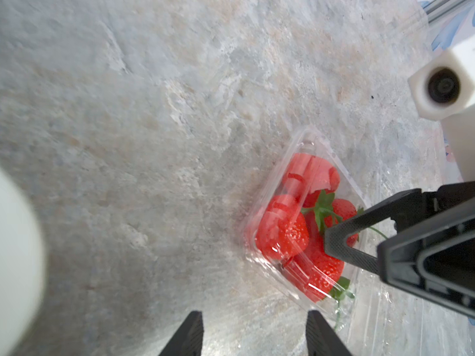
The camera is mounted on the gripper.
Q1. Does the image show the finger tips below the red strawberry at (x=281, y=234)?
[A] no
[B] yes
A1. B

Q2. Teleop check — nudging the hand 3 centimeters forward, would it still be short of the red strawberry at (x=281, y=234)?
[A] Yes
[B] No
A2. A

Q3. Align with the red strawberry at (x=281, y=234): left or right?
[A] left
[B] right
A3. B

